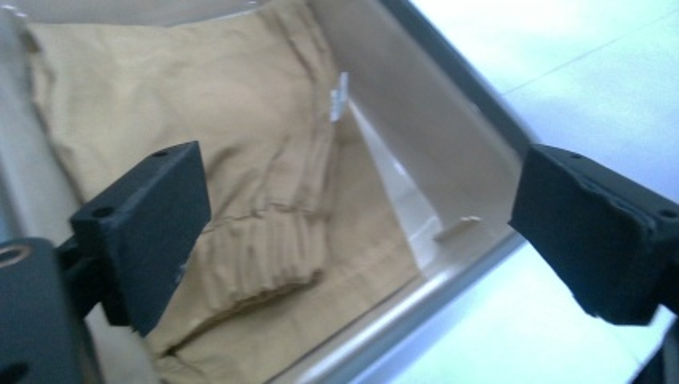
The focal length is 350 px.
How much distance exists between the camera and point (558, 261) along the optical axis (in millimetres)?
81

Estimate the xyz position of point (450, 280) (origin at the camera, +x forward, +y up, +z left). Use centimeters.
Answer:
(20.6, -5.3, -6.7)

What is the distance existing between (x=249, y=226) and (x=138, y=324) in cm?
9.3

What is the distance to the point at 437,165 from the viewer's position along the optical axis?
0.206m

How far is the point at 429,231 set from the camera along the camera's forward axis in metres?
0.216

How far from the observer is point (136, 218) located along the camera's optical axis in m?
0.064

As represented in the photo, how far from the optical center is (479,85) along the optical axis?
6.45 inches

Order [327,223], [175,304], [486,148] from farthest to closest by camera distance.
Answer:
[327,223]
[486,148]
[175,304]

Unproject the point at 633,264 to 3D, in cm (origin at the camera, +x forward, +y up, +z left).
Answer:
(6.4, -1.4, -5.5)

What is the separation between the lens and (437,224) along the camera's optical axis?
219 mm

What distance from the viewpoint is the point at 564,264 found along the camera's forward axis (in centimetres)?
8.0

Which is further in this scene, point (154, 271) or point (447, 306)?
point (447, 306)

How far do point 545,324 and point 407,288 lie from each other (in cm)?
8.9

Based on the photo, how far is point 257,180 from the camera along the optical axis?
168mm

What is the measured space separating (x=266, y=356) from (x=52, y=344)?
130mm

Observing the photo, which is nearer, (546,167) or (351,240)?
(546,167)

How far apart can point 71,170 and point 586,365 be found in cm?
28.7

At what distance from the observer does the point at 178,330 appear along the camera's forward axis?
0.479 ft

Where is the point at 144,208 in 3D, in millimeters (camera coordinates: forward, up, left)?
(66, -3, 37)

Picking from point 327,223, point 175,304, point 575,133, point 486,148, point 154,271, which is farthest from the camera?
point 575,133

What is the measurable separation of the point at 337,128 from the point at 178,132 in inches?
3.78

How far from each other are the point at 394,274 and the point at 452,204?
0.180 feet

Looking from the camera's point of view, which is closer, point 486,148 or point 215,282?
point 215,282
